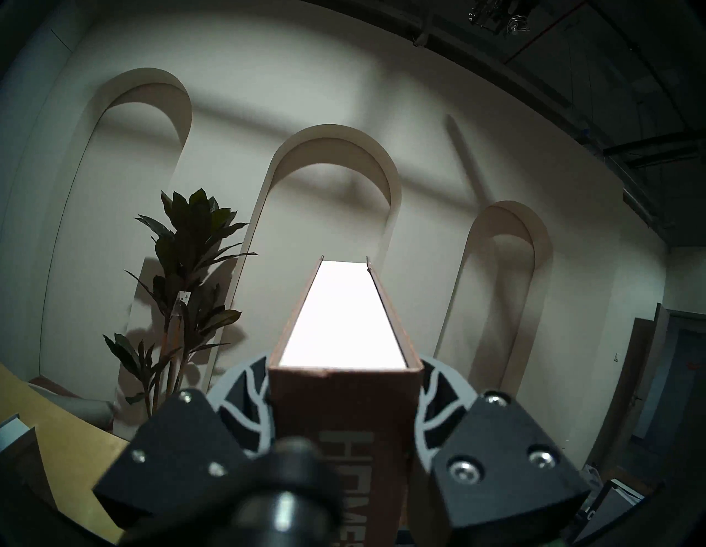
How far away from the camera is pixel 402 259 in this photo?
1.608 meters

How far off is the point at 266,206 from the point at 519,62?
3.942m

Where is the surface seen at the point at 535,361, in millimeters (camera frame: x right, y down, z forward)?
(1396, 659, 1802)

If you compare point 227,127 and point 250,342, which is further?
point 250,342

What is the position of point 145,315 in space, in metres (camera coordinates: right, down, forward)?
(-1.098, 0.240, 1.353)

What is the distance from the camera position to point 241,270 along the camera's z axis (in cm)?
163.1

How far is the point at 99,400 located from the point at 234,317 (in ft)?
3.438

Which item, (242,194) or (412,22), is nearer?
(242,194)

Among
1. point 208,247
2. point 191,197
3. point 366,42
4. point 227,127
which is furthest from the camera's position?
point 366,42

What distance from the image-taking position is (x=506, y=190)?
1734 millimetres

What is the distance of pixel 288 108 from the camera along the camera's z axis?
146.8 cm

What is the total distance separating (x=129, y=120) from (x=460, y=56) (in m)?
2.298

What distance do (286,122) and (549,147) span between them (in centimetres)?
193.5

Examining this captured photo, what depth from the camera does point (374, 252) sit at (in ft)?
5.808

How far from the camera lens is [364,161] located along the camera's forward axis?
1749 mm

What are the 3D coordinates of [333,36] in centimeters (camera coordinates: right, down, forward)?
(-7.7, -148.8, 149.8)

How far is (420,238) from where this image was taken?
1.625m

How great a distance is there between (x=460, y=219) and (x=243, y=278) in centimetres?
141.8

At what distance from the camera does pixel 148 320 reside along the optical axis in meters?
1.356

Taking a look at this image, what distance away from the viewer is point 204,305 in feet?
4.472

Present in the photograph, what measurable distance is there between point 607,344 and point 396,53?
10.675 feet

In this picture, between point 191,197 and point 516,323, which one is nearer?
point 191,197

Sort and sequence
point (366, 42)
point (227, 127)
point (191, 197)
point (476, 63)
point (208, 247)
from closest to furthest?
point (191, 197) → point (208, 247) → point (227, 127) → point (366, 42) → point (476, 63)
